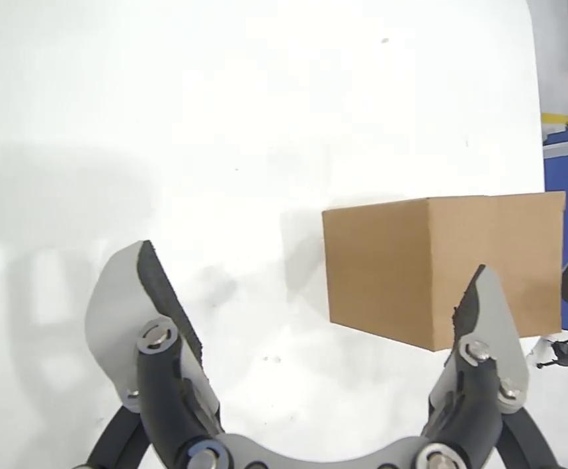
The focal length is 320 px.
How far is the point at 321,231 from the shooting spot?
21.8 cm

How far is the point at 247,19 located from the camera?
0.189m

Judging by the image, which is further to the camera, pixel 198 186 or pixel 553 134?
pixel 553 134

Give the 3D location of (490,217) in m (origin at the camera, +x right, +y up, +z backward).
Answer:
(0.110, 0.009, -0.157)

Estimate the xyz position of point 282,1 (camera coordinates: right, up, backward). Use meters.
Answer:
(-0.001, 0.145, -0.203)

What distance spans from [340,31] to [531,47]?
0.464 m

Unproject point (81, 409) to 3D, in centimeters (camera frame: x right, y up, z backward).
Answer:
(-8.9, -7.5, -13.7)

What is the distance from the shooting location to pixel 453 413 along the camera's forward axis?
65 mm

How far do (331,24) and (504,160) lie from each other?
32.6 cm

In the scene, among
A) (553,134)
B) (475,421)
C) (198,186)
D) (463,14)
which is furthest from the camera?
(553,134)

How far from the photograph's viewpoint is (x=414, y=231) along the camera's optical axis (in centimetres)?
15.7

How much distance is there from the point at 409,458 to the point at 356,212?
0.484 ft

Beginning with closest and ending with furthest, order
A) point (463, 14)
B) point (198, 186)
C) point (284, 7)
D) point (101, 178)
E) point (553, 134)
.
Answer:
point (101, 178), point (198, 186), point (284, 7), point (463, 14), point (553, 134)

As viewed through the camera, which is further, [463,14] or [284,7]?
[463,14]

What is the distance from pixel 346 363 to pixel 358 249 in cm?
9.7

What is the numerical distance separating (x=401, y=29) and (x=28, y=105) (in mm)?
278

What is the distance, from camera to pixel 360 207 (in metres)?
0.187

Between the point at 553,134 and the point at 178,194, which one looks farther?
the point at 553,134

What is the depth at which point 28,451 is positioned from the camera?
12.5 cm

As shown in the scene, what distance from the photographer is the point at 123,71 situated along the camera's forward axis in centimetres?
15.2

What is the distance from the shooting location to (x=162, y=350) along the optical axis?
7.6 cm

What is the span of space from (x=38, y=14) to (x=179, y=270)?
0.120 meters

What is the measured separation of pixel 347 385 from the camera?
9.07 inches
